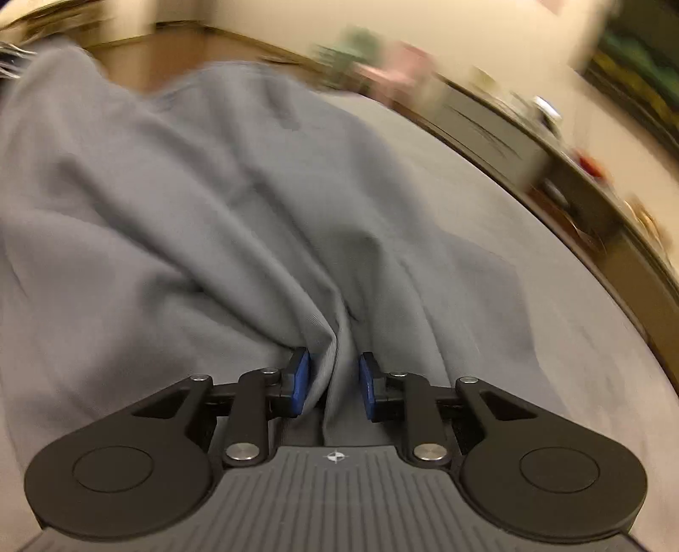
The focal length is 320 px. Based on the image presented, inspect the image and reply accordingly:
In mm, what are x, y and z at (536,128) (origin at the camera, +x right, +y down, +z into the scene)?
(886, -710, 1099)

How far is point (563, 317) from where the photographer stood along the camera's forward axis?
0.250 meters

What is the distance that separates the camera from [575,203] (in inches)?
45.98

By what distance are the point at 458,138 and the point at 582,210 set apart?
27.56 inches

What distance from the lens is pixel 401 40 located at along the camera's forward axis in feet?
5.047

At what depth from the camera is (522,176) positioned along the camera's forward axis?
3.791ft

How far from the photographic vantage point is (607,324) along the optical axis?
0.885 feet

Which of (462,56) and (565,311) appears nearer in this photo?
(565,311)

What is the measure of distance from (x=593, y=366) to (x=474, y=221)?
7.58 inches

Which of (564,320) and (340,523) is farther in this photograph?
(564,320)

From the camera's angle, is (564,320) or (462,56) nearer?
(564,320)

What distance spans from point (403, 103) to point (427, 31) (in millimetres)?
532

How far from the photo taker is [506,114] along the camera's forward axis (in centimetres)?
108.6

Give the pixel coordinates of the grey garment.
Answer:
[204, 203]

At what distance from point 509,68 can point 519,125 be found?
479 mm

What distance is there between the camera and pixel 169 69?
65.82 inches

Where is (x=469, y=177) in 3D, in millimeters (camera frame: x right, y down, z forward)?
(171, -143, 376)

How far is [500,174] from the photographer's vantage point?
1.235m
